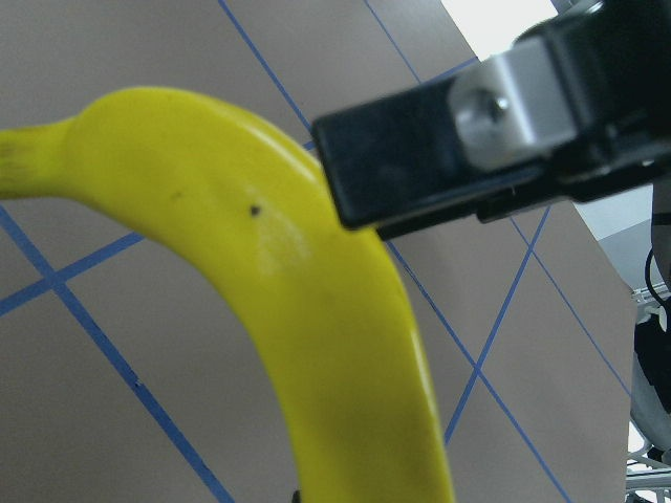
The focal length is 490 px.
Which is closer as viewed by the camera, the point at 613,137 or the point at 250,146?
the point at 613,137

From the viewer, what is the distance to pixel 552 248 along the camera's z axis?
42.94 inches

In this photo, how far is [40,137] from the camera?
0.178 m

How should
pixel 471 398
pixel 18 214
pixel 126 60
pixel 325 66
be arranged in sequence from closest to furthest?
pixel 18 214 → pixel 126 60 → pixel 471 398 → pixel 325 66

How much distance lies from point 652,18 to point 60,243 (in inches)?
16.37

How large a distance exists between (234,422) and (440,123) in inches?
15.50

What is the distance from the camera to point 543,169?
0.097 m

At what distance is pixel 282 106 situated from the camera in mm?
647

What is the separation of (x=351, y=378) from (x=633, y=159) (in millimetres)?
95

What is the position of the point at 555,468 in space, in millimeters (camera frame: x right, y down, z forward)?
(338, 332, 748)

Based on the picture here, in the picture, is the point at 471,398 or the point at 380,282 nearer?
the point at 380,282

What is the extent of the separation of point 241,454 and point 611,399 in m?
0.866

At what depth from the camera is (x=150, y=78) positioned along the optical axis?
0.517m

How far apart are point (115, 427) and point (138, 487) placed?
0.048 metres

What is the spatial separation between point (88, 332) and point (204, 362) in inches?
3.94

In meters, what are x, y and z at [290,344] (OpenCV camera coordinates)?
(-0.014, 0.028, 0.148)

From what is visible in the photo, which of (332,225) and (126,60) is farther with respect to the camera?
(126,60)

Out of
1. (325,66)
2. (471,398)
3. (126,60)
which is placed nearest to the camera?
(126,60)

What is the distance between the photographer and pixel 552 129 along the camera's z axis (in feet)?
0.276

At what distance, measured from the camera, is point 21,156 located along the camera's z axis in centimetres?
17.8

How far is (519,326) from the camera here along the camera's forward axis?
2.778 feet

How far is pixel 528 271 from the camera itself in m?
0.959

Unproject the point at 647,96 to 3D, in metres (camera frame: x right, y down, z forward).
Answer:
(0.052, -0.026, 0.080)
